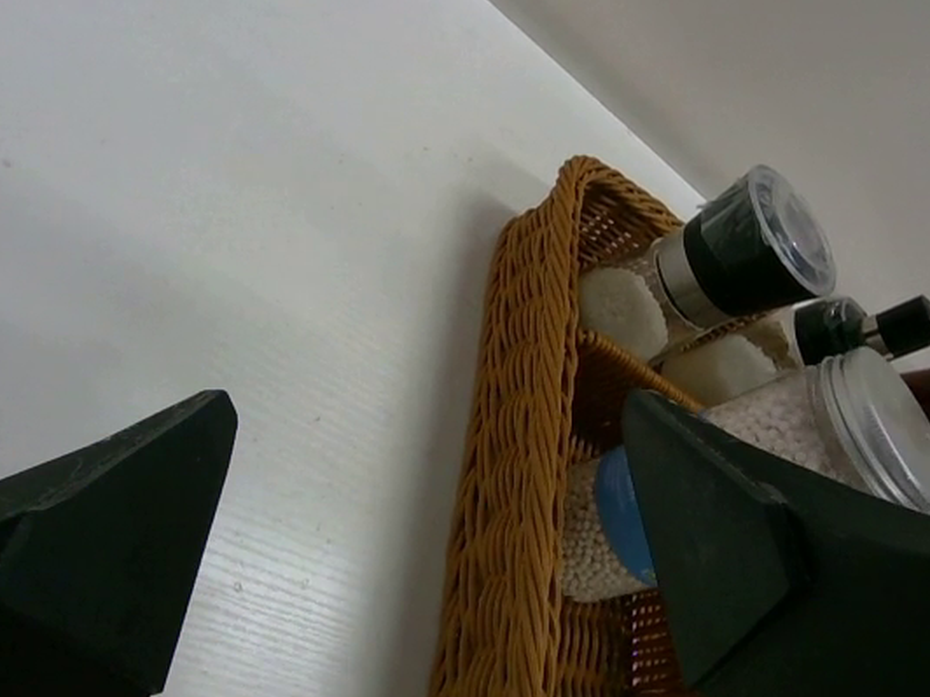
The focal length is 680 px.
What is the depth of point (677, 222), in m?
0.392
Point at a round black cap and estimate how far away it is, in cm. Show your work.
Position in the image: (911, 325)
Edge pixels: (902, 305), (920, 348)
Apparent size = √((920 - 902)² + (348 - 305)²) = 47 px
True size ≈ 2.3 cm
Distance from the camera = focal length · true size / apparent size = 680 · 2.3 / 47 = 33.3 cm
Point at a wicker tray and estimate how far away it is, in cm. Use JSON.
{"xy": [535, 662], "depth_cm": 21.2}
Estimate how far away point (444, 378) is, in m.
0.319
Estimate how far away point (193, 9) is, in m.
0.313
